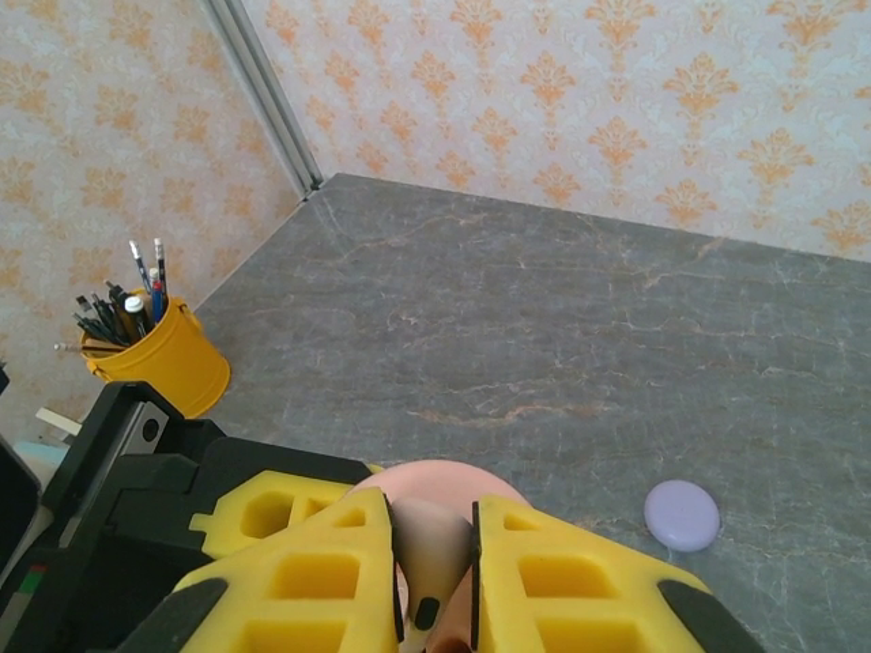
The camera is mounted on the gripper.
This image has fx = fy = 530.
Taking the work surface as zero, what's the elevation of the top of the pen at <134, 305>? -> ~140 mm
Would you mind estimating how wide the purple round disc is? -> ~47 mm
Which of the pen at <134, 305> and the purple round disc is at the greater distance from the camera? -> The pen
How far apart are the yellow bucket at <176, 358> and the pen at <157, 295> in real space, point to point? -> ~66 mm
